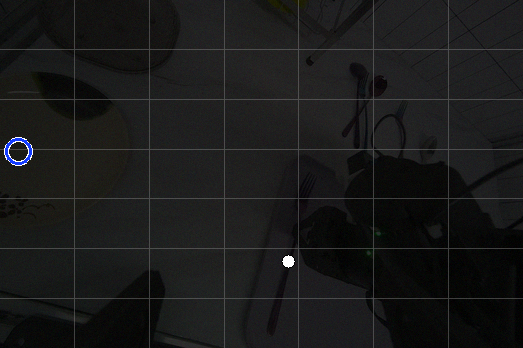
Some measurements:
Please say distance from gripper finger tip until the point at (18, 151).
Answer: approx. 10.8 inches
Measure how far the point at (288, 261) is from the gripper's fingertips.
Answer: approx. 10.1 inches
